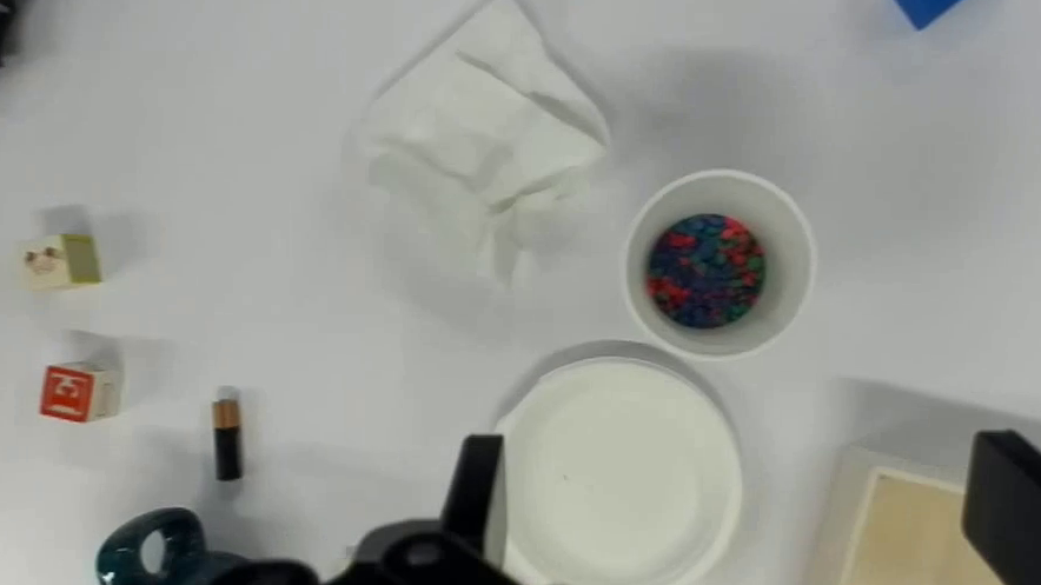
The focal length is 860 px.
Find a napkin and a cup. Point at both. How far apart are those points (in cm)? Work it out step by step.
Napkin: at (485, 132), depth ≈ 50.4 cm
Cup: at (731, 193), depth ≈ 41.9 cm
Offset in the image plane ≈ 13.8 cm
Depth offset = 50.4 − 41.9 = 8.5 cm
Total distance = √(offset in the image plane² + depth offset²) = √(13.8² + 8.5²) = 16.2 cm
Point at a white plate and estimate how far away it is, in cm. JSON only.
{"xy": [622, 456], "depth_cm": 51.4}
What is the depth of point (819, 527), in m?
0.51
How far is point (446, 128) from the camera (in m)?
0.51
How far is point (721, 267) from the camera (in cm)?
48.0
